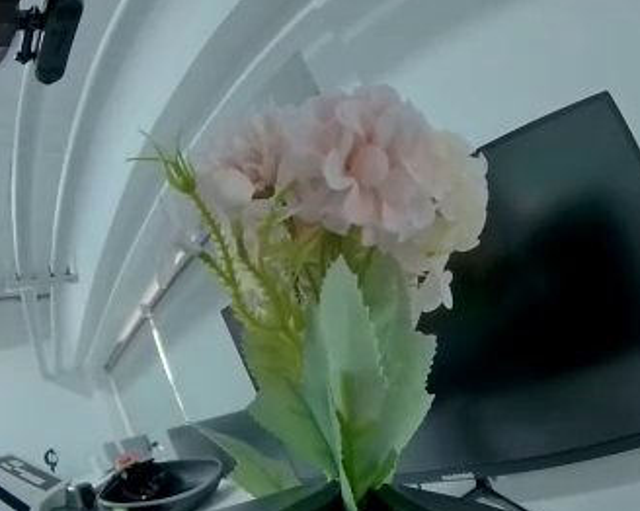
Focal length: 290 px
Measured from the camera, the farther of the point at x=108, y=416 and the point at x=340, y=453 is the point at x=108, y=416.
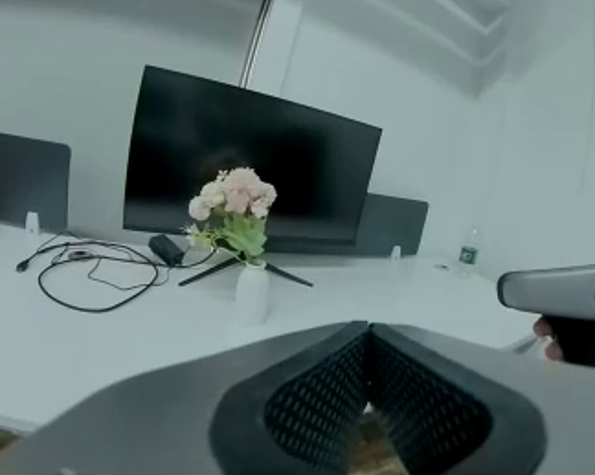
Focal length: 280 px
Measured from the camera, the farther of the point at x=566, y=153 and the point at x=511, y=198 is the point at x=511, y=198.
